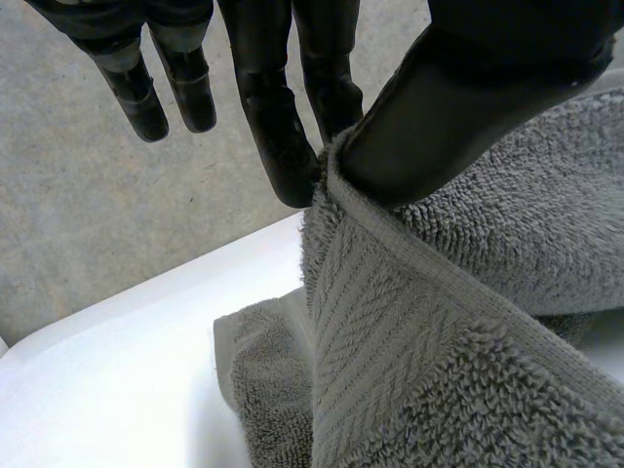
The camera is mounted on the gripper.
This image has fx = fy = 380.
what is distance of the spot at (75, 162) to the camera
606 mm
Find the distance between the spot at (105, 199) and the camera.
632 mm
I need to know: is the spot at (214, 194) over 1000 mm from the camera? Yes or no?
No
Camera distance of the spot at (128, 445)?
284 mm
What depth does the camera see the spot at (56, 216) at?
611 mm
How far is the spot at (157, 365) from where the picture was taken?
374 mm
